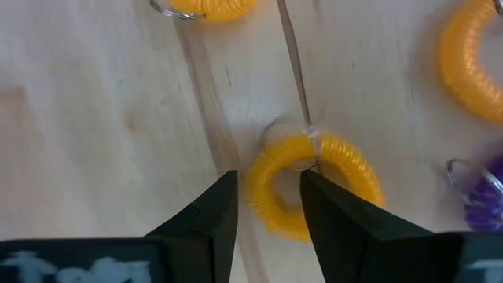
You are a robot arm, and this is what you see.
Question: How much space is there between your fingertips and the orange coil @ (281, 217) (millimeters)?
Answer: I estimate 15 mm.

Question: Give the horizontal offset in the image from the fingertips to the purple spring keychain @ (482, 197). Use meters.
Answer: I'd say 0.076 m to the right.

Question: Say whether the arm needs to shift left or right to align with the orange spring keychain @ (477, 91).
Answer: My answer: right.

